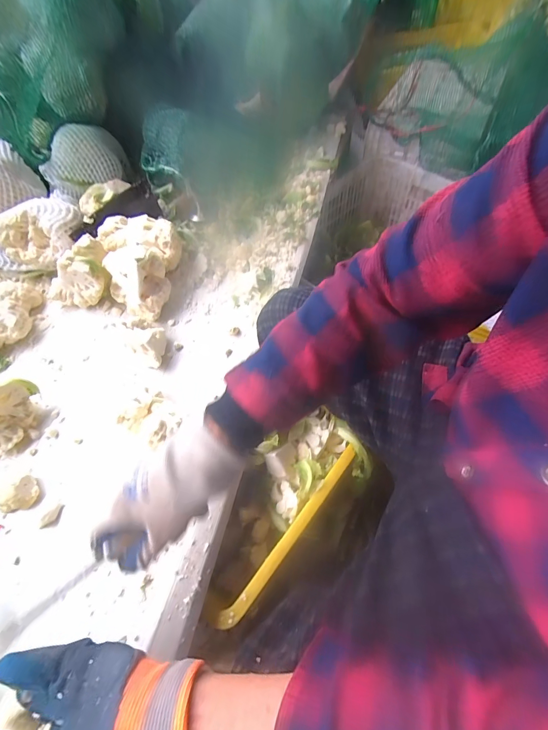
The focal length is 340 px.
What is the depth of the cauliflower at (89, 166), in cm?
70.3
